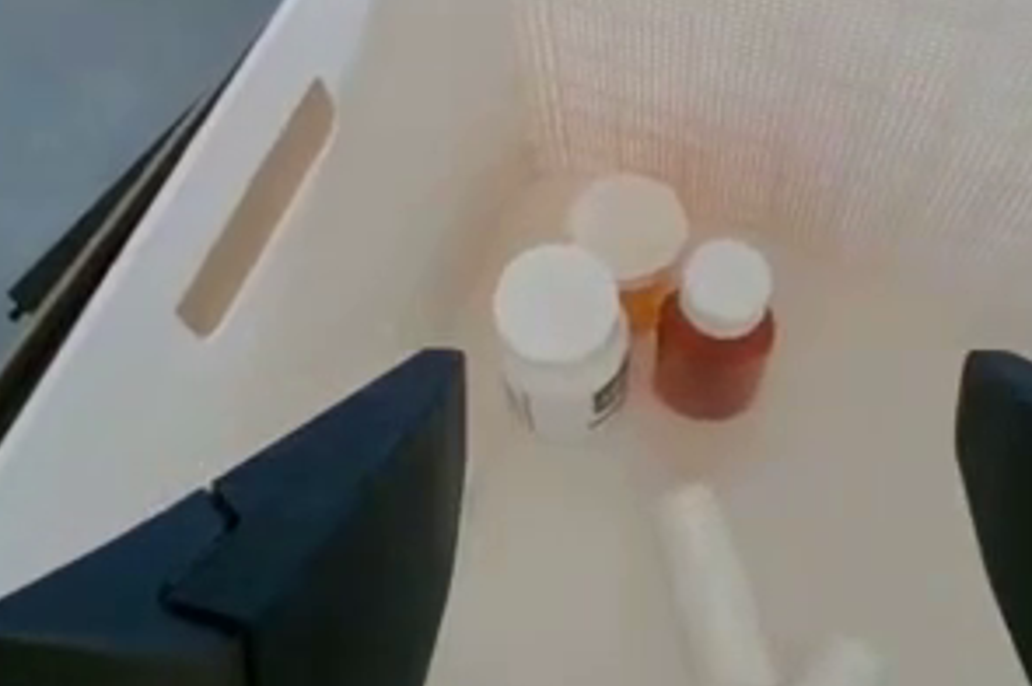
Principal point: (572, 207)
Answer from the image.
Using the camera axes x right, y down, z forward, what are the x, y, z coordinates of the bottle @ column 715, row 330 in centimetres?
4.8, 4.2, 38.5
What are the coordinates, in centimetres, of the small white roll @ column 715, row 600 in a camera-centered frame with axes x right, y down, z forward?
5.3, 14.6, 41.9
